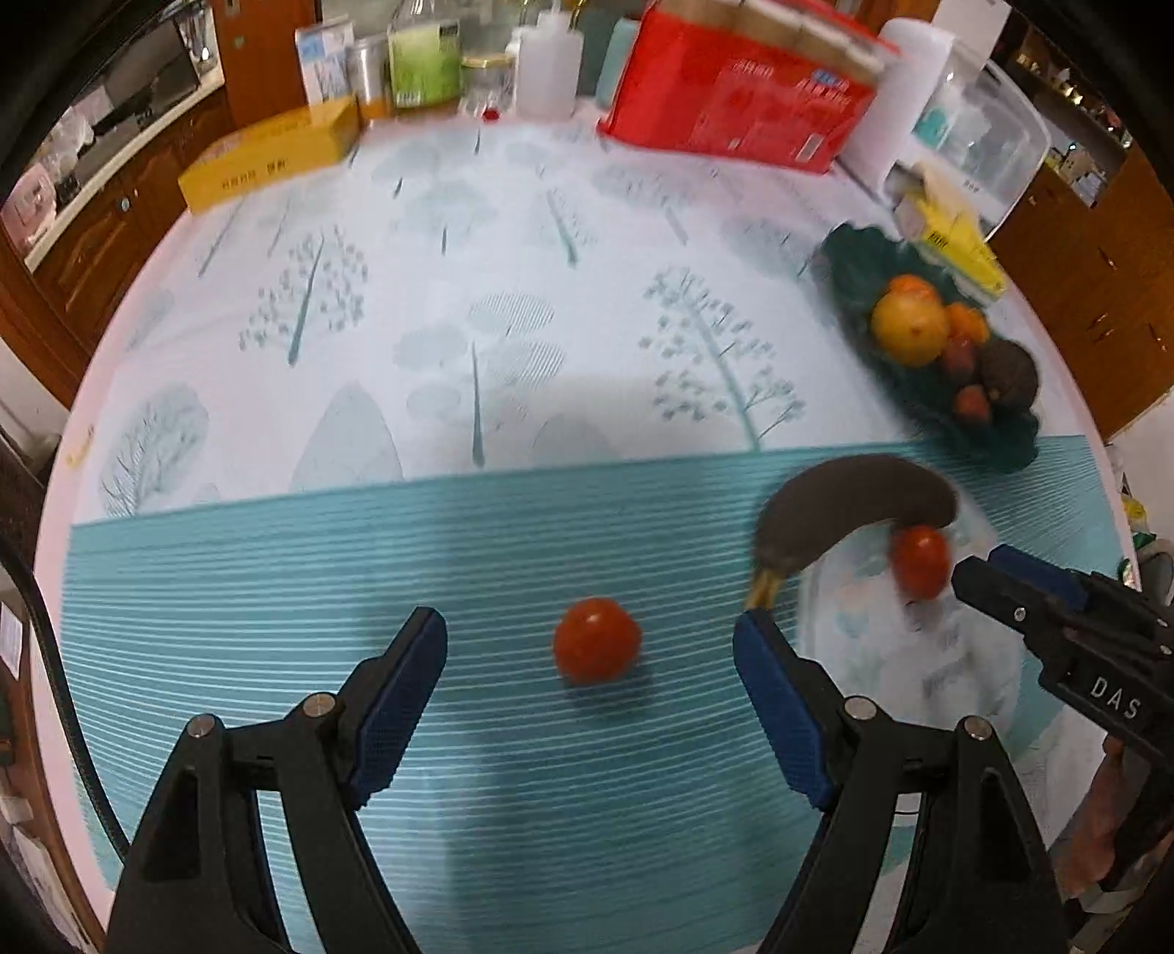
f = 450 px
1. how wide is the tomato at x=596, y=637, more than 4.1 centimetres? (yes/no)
no
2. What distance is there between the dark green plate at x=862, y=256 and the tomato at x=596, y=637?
36.0 centimetres
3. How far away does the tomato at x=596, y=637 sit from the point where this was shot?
13.8 centimetres
